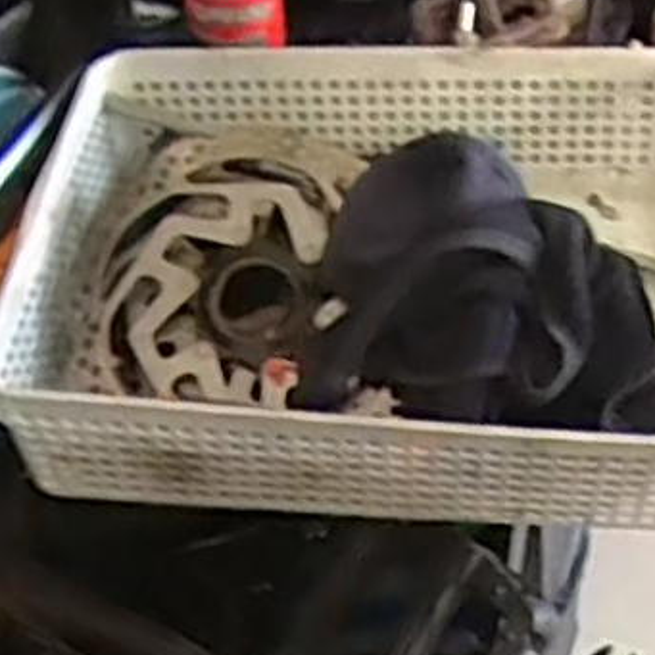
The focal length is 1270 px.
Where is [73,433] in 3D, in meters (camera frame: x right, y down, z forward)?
(-0.106, 0.044, 0.538)

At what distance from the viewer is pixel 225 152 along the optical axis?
613mm

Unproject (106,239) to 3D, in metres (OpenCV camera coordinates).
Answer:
(-0.103, -0.042, 0.599)

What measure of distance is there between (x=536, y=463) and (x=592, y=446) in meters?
0.03

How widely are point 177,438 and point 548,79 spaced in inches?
10.86

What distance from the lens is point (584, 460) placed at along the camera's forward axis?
507 millimetres

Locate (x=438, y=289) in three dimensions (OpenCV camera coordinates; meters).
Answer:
(0.049, -0.017, 0.548)

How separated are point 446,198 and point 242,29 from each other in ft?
1.08

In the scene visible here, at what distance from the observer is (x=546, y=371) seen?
538mm

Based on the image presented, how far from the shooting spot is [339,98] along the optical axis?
680 millimetres

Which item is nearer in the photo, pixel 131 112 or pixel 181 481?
pixel 181 481

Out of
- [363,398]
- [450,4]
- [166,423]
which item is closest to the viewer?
[166,423]

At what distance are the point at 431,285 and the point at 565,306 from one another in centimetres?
6.0

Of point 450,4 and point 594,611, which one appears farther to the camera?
point 594,611

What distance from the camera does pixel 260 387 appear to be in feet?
1.92

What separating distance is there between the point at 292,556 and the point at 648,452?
23.6cm

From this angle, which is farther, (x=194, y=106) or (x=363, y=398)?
(x=194, y=106)

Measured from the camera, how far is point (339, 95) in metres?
0.68

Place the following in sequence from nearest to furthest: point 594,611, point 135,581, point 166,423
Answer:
point 166,423 < point 135,581 < point 594,611

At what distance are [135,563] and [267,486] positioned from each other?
0.442 feet

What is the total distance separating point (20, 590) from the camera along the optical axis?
0.57m

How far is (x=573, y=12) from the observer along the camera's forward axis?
2.995 feet

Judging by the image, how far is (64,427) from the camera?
21.14 inches
